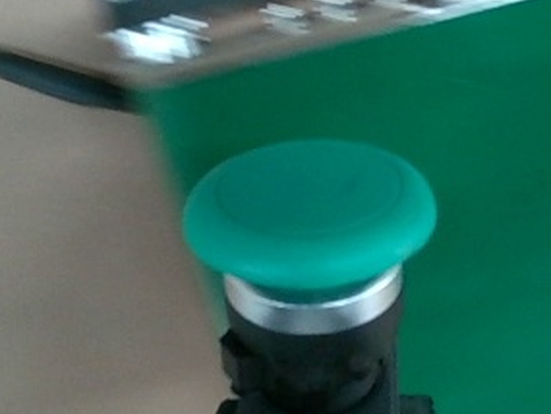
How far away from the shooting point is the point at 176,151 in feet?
0.694

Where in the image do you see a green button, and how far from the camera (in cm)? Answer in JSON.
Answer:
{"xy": [310, 217], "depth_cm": 12.4}

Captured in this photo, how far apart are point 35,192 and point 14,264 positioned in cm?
3.1

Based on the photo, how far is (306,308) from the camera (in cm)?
12.0

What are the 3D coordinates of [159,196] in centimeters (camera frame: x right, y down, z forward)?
(-4.2, -0.4, 28.7)

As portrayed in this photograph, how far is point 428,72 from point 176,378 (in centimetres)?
17.7

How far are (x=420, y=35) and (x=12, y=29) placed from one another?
5.74 inches

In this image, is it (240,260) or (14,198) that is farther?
(14,198)

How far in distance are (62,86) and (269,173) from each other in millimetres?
152

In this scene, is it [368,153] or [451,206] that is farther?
[451,206]

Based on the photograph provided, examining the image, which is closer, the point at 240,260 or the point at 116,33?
the point at 240,260

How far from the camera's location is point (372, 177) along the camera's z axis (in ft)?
0.439

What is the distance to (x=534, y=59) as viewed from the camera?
0.197 meters

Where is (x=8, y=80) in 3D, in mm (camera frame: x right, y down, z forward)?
(-91, -44, 269)

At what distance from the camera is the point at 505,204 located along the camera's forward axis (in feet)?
0.696

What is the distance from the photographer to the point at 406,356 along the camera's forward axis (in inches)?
9.09

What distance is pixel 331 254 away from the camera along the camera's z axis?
0.382 ft

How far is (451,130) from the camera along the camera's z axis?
0.672 feet
